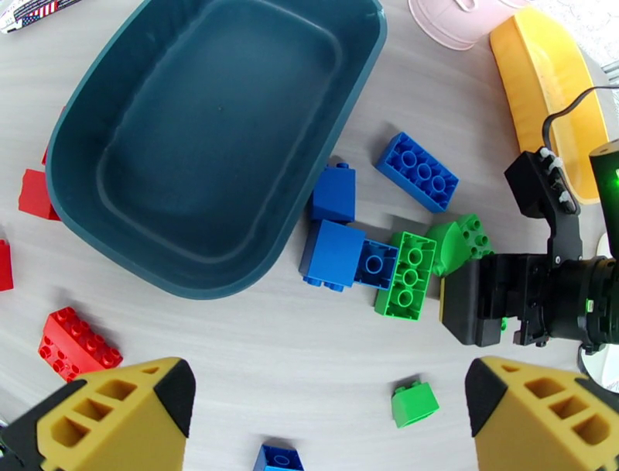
Q1. Measure how much further back the surface at (502, 183) is relative to the surface at (228, 374).
a: 77 mm
b: 46 mm
A1. a: 77 mm

Q2. Measure how much further back the surface at (387, 239) is relative to the surface at (570, 276).
a: 64 mm
b: 99 mm
A2. b: 99 mm

Q3. Measure how much further back the surface at (429, 448) is relative to the surface at (525, 266).
a: 57 mm
b: 129 mm
c: 86 mm
A3. c: 86 mm

Q4. How far away from the viewer does the surface at (325, 36) sit?
a: 245 mm
b: 124 mm
c: 483 mm
A4. a: 245 mm

Q5. Q: distance between the surface at (429, 448) and the surface at (525, 266)?
a: 222 mm
b: 409 mm
A5. a: 222 mm

Q6. From the surface at (325, 36), how far is the surface at (228, 374)?
a: 132 mm
b: 286 mm
c: 422 mm
d: 194 mm
A6. b: 286 mm

